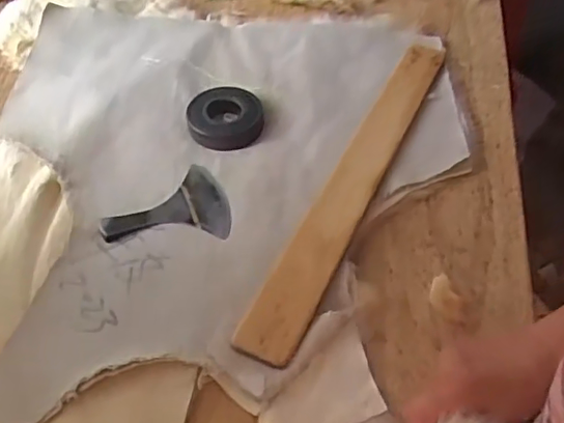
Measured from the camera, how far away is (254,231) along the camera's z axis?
0.603 metres

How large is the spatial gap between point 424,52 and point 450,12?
0.439 feet

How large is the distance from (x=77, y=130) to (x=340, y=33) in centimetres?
37.7

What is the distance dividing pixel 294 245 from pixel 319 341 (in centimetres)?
10.3

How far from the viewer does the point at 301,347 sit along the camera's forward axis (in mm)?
500

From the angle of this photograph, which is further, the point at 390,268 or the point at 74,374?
the point at 390,268

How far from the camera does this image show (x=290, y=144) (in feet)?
2.224

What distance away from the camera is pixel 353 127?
0.712 meters

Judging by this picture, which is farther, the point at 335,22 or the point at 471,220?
the point at 335,22

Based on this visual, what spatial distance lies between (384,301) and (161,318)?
206 millimetres

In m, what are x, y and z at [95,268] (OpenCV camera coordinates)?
(-0.175, 0.053, 0.557)

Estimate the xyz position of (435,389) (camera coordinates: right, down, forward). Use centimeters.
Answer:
(11.4, 13.2, 43.8)

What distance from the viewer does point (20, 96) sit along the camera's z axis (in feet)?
2.315

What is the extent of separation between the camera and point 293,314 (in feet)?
1.699

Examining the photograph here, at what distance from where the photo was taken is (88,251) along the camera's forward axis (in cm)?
57.3

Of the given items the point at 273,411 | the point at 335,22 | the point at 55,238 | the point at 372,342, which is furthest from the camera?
the point at 335,22

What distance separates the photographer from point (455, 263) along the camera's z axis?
1.915 feet

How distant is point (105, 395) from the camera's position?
0.468m

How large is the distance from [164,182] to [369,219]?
22.4cm

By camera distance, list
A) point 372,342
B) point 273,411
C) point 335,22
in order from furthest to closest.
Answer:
point 335,22 → point 372,342 → point 273,411

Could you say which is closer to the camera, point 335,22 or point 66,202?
point 66,202

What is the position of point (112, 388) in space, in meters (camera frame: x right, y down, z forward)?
(-0.135, 0.141, 0.472)

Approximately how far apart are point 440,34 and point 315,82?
0.200 meters
